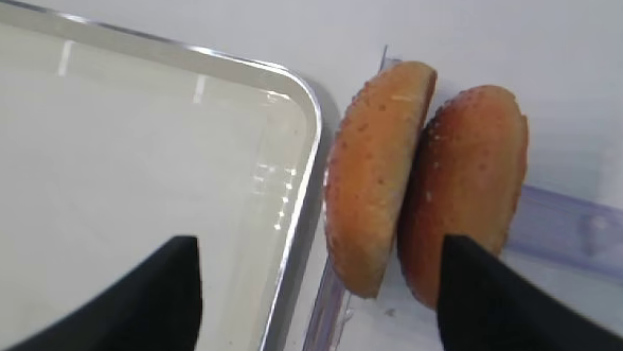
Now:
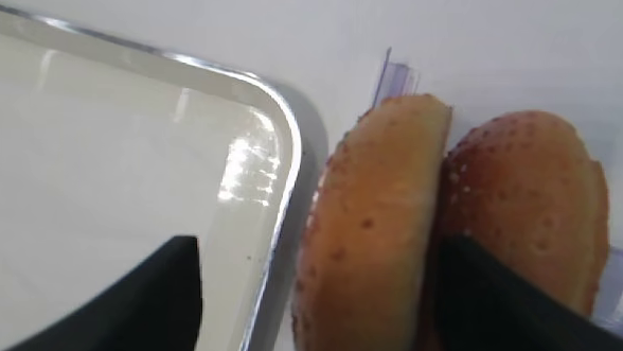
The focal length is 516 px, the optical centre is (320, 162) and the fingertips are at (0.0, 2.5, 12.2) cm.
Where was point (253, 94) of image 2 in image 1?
[279, 82]
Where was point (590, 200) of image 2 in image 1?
[517, 138]
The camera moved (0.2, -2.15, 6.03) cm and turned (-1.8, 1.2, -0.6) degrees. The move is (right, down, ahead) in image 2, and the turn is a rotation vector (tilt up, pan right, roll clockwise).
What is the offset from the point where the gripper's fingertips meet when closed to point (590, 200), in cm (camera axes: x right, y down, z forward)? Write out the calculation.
In image 1: (517, 138)
Lens distortion: small
With the camera's turn undone = (517, 138) rotated by (1.8, -1.2, 0.6) degrees = (505, 124)
Parallax in x = 505 - 590 = -85 px
Pixels from centre = 505 - 320 = 185 px
Depth = (focal length * move right - pixels from centre * move ahead) / parallax = (516 * 0.2 - 185 * 6.03) / (-85) = (103.2 - 1115.55) / (-85) = -1012.35 / (-85) = 11.9 cm
Right of the camera = (x - centre x) * depth / focal length = (590 - 320) * 11.9 / 516 = 6.2 cm
Down from the camera = (y - centre y) * depth / focal length = (200 - 162) * 11.9 / 516 = 0.9 cm
Offset = (right, down, depth) - fingertips = (6.2, 0.9, 11.9) - (0.0, 2.5, 12.2) = (6.2, -1.6, -0.3) cm
Between the fingers? no
